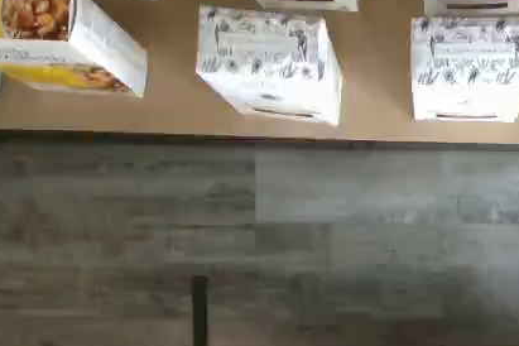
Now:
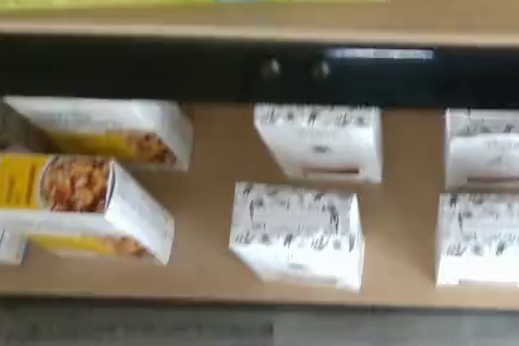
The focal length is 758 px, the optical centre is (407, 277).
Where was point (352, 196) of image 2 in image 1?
[320, 20]
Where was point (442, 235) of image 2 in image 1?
[414, 63]
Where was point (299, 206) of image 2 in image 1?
[266, 31]
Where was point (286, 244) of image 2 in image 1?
[254, 71]
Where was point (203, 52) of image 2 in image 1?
out of view
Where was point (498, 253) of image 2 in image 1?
[470, 80]
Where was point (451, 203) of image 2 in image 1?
[422, 28]
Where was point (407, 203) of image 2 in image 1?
[385, 32]
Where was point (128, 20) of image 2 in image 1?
out of view
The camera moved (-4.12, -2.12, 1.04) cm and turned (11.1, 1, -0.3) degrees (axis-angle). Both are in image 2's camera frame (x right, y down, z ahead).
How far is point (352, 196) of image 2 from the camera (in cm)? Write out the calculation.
Match in image 1: (320, 20)
Lens distortion: small
With the camera's turn undone = (320, 20) rotated by (-11.1, -1, 0.3) degrees = (312, 175)
Disparity in x = 312 − 352 = -40 px
Pixels from centre = 312 − 407 = -95 px
Depth = (focal length × move right − pixels from centre × move ahead) / disparity = (758 × (-4.12) − (-95) × 1.04) / (-40) = (-3122.96 − (-98.8)) / (-40) = -3024.16 / (-40) = 75.6 cm
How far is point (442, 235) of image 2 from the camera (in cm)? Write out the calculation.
Match in image 1: (414, 63)
Lens distortion: small
With the camera's turn undone = (414, 63) rotated by (-11.1, -1, 0.3) degrees = (401, 215)
Disparity in x = 401 − 442 = -41 px
Pixels from centre = 401 − 407 = -6 px
Depth = (focal length × move right − pixels from centre × move ahead) / disparity = (758 × (-4.12) − (-6) × 1.04) / (-41) = (-3122.96 − (-6.24)) / (-41) = -3116.72 / (-41) = 76.0 cm
